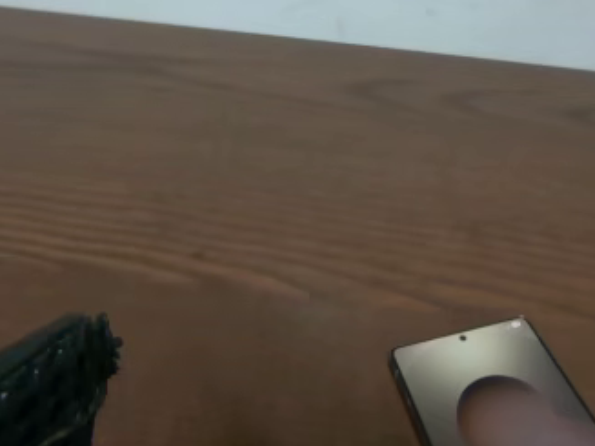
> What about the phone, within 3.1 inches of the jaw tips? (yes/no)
no
